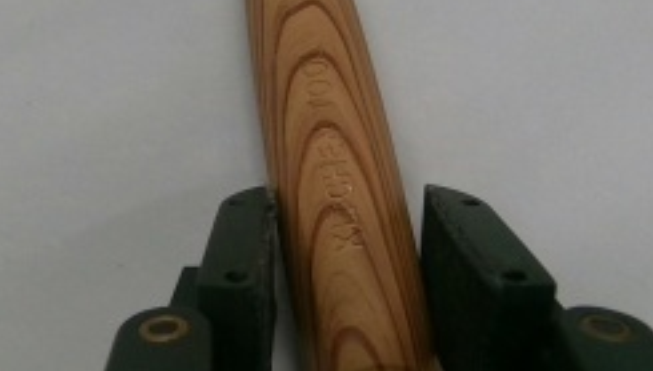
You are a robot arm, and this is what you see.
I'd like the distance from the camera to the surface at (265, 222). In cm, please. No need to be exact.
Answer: 8 cm
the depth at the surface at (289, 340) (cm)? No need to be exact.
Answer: 9 cm
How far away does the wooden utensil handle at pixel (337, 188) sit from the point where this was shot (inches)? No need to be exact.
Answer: 4 in
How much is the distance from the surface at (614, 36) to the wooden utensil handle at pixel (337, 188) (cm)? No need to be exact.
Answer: 8 cm
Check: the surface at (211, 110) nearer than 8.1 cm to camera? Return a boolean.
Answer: False
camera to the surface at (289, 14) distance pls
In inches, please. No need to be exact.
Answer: 4 in
